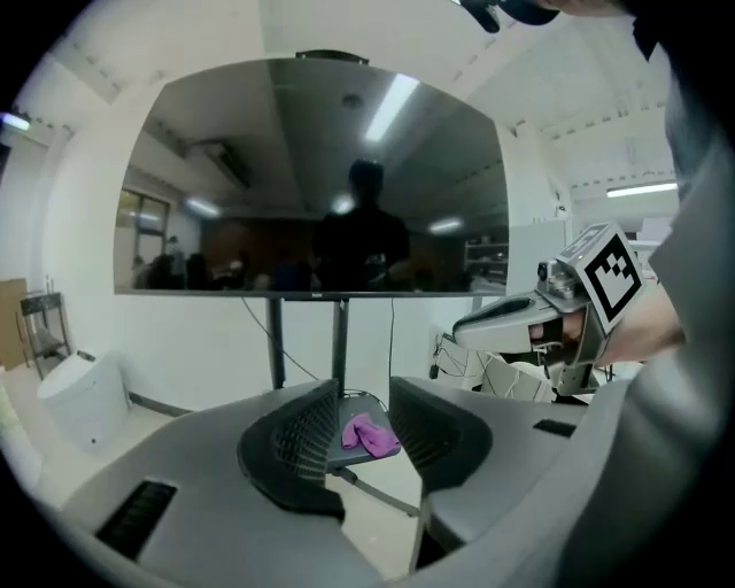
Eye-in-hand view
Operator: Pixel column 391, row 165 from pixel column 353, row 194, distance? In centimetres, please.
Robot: Close to 12.9 cm.
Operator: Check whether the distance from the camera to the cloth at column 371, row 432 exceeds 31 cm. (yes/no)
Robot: Yes
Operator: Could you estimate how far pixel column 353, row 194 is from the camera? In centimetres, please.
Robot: It's 35.8 cm away.
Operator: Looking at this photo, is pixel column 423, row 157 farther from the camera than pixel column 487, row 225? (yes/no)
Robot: No
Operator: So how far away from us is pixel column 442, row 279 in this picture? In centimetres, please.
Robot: Close to 44.2 cm.
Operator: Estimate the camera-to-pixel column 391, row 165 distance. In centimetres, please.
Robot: Depth: 37.0 cm.
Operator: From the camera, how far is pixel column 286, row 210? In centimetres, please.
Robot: Pixel column 286, row 210 sits about 32.7 cm away.
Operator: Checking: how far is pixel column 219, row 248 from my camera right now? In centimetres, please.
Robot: That's 30.1 cm.
